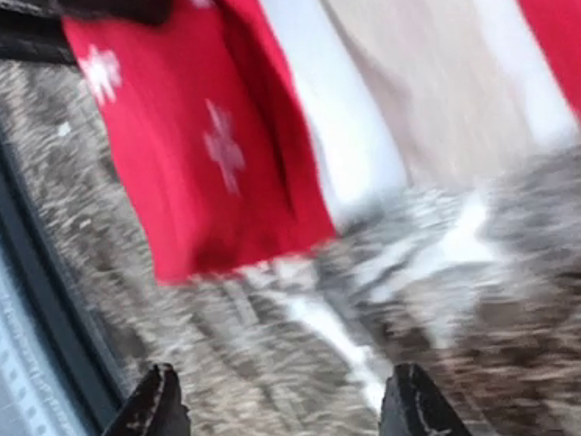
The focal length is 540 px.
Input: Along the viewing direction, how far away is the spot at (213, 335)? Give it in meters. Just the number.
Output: 0.145
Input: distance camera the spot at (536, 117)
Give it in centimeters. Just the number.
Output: 8.1
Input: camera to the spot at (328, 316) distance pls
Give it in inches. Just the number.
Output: 4.7
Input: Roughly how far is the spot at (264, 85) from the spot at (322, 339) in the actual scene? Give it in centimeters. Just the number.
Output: 5.8
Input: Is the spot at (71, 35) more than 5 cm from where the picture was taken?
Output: Yes.
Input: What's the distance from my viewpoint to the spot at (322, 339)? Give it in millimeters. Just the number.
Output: 121
